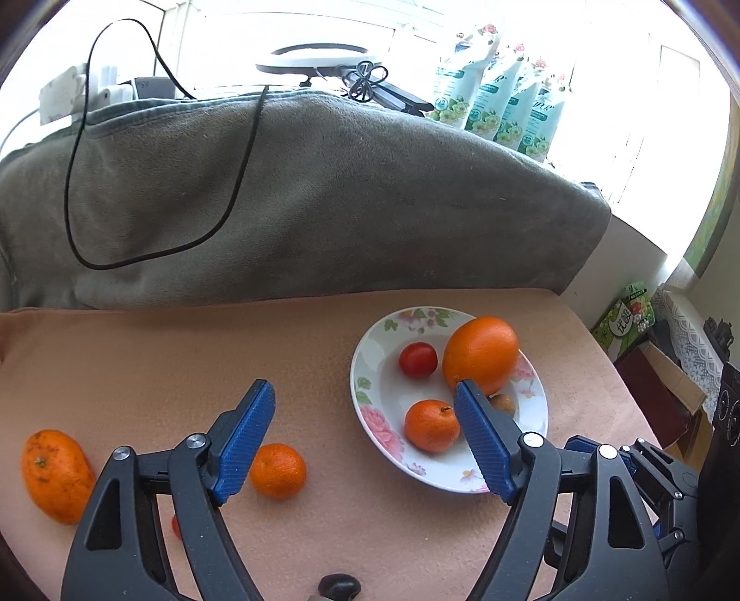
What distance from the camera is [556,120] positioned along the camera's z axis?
342 millimetres

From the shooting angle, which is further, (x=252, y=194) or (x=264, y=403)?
(x=252, y=194)

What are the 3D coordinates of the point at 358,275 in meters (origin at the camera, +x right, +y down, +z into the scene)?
(-0.006, -0.029, 0.265)

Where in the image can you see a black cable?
(67, 185)

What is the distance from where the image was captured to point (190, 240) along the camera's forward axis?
7.50 inches

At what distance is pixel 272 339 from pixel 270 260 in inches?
2.78

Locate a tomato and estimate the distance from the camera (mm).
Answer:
(419,359), 228 mm

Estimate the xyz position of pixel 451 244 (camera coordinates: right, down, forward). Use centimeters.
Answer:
(8.7, -6.3, 27.5)

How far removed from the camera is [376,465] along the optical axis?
182 millimetres

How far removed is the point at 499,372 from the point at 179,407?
254mm

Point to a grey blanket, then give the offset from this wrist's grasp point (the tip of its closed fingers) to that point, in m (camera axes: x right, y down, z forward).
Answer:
[324,199], offset (-0.029, -0.113, 0.065)

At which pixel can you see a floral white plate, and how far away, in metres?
(379, 412), 0.193 metres

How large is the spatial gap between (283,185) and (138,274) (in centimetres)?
15.5

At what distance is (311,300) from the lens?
0.909 feet

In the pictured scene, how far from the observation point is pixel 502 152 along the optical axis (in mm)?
222

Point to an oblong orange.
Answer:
(56,476)

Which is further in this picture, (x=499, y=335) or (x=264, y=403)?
(x=499, y=335)

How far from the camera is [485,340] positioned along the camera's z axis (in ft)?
0.684

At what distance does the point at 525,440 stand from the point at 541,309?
1.176 ft

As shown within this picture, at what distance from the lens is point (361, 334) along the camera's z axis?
0.267 m

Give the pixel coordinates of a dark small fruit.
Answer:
(340, 586)

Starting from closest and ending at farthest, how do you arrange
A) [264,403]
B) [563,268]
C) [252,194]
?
[264,403]
[252,194]
[563,268]

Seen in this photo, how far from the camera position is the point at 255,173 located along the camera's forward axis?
17.8cm
